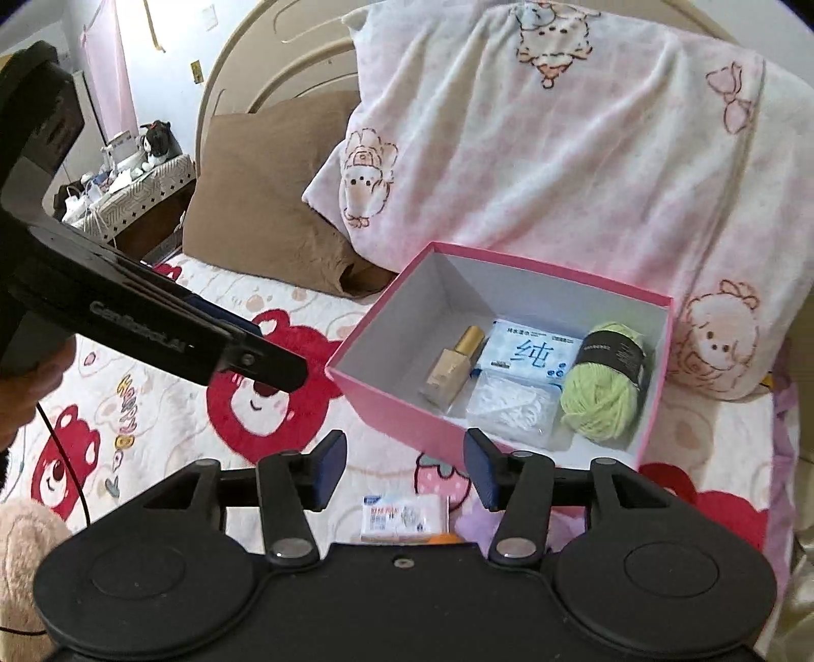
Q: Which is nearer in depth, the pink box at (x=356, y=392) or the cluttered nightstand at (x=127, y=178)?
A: pink box
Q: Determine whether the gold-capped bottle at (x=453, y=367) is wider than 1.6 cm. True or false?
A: True
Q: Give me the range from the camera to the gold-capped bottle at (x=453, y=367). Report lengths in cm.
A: 39.9
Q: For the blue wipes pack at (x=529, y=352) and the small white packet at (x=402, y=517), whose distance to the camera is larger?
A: blue wipes pack
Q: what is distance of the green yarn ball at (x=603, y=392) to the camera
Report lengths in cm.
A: 30.1
